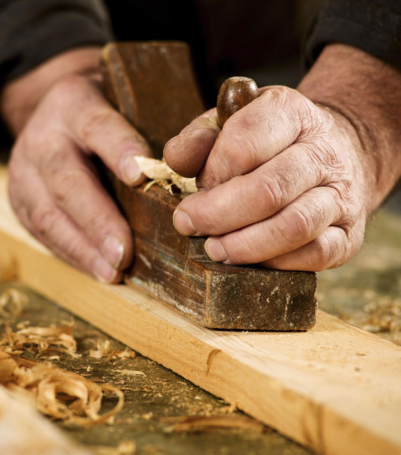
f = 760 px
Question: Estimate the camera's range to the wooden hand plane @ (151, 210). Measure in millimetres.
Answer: I'd estimate 517 mm.

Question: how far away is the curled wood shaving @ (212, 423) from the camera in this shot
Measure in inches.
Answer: Approximately 16.1 in.

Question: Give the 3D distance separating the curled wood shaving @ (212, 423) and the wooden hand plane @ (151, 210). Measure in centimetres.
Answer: About 16.5 cm apart.

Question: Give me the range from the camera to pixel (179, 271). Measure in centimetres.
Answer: 48.5 cm or so.

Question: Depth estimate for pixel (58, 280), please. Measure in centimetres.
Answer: The depth is 61.5 cm.

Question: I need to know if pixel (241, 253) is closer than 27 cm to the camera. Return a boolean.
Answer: false

